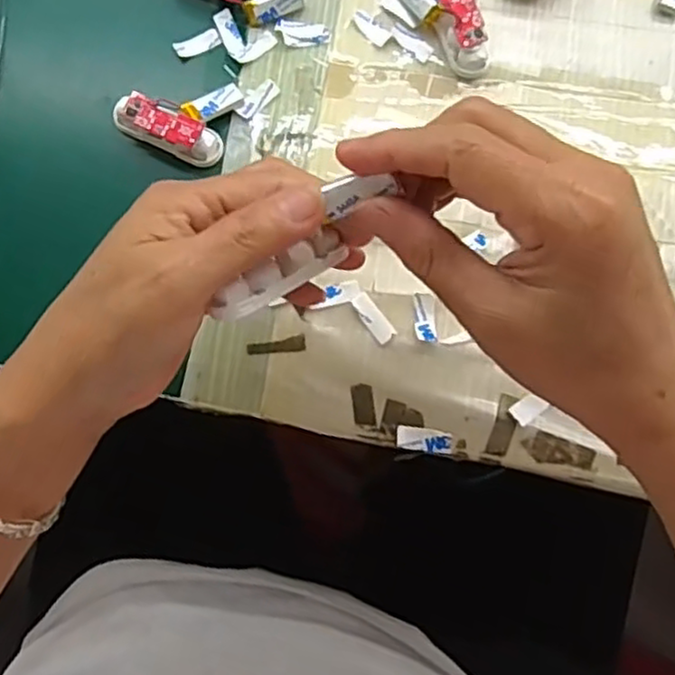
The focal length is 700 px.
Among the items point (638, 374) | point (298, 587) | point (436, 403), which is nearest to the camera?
point (638, 374)

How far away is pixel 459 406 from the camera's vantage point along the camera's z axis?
357 millimetres

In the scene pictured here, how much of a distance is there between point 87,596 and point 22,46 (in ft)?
1.085

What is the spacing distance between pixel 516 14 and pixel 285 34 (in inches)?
5.16

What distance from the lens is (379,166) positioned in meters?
0.235

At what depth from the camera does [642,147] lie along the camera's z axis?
37.8 cm

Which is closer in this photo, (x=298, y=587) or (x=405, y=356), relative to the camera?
(x=405, y=356)

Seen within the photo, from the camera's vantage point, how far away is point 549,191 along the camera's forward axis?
21.2 cm

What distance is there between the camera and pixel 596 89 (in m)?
0.380

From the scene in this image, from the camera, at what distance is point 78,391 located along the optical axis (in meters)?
0.242

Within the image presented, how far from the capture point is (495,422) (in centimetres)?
35.6

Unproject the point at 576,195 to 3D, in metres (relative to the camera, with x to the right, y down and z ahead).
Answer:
(0.070, -0.043, 0.210)

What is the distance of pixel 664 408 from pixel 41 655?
0.373 metres

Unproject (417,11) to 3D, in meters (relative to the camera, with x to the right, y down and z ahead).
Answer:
(0.045, -0.183, 0.373)

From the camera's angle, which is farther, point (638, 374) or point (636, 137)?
point (636, 137)

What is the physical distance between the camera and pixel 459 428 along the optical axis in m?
0.357

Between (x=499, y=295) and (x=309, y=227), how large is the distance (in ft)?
0.223

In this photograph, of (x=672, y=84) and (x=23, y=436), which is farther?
(x=672, y=84)

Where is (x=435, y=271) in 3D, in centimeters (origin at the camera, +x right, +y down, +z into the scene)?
(3.3, -2.3, 24.1)

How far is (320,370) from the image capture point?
1.170ft

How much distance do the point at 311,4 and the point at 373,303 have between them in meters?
0.175

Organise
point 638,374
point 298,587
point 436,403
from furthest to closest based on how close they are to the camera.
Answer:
point 298,587
point 436,403
point 638,374

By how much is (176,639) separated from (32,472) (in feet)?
0.580
